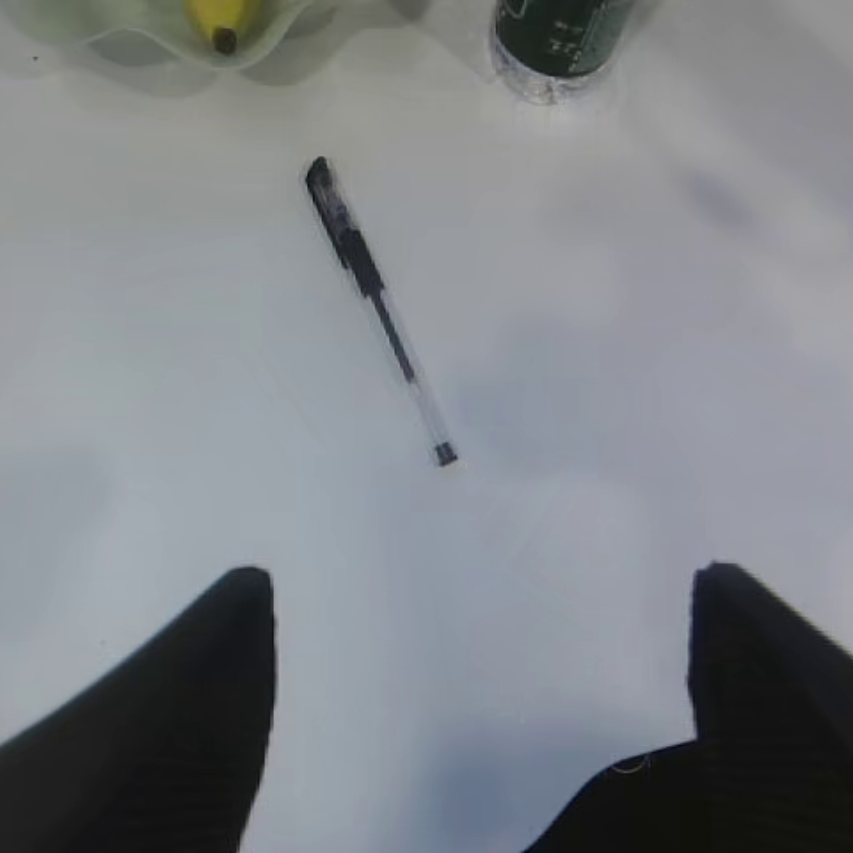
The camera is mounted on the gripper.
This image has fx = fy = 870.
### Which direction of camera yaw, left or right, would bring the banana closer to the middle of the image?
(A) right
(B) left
(B)

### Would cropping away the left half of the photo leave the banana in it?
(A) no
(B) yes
(A)

